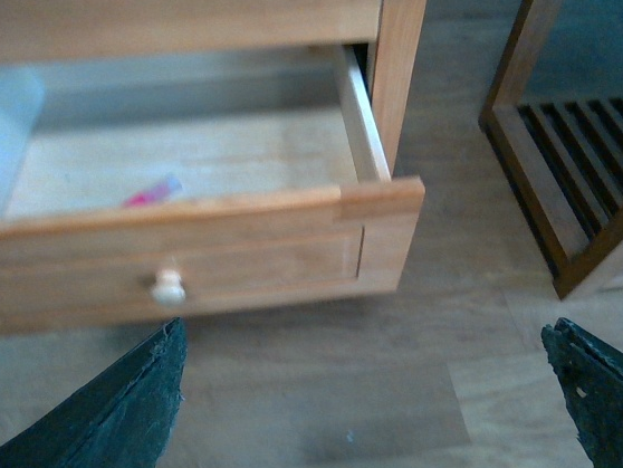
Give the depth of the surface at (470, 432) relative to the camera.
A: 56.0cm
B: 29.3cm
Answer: A
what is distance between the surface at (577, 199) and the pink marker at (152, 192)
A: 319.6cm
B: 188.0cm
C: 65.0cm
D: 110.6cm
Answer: C
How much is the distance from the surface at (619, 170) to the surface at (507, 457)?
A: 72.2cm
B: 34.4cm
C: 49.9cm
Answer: C
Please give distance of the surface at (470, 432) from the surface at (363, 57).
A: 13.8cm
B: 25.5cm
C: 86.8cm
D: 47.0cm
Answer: D
